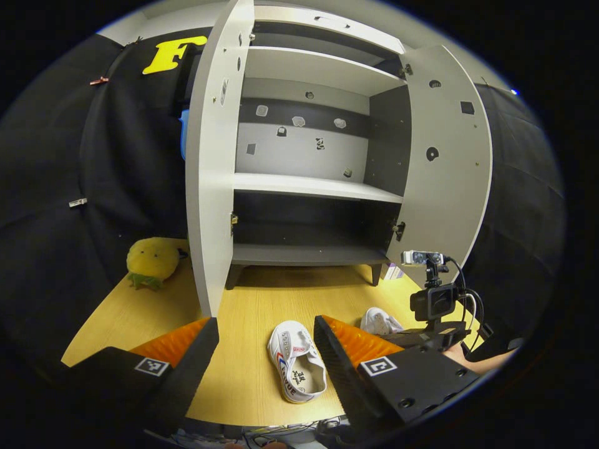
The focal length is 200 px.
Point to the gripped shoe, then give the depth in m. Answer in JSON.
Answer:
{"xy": [379, 322], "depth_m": 0.382}

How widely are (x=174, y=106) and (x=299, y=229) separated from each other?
2.503 ft

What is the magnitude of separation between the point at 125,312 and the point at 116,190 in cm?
66.4

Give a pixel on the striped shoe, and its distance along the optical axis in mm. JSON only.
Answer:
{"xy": [296, 368], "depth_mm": 278}

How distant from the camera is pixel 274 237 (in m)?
0.600

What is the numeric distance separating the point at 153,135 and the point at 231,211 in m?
0.602

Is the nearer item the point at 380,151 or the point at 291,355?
the point at 291,355

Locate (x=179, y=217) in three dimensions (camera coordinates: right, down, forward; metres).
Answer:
(-0.504, -0.033, 0.733)

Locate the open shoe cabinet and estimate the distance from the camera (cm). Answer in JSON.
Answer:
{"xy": [302, 187], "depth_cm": 43.3}

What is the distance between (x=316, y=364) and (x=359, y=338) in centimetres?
27.4

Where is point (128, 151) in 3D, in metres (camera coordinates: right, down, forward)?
(-0.707, -0.367, 0.562)

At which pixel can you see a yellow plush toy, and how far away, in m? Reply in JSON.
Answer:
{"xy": [151, 260], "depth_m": 0.410}

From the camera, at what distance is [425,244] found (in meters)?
0.416

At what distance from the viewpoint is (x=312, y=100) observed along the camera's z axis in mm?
612

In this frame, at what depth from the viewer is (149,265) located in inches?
15.71

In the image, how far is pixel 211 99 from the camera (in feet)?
0.519

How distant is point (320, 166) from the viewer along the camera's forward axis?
71.0 centimetres

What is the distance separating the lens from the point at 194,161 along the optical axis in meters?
0.160

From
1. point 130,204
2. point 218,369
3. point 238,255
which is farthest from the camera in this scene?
point 130,204

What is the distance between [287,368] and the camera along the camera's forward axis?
0.265 meters

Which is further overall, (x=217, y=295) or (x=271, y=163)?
(x=271, y=163)
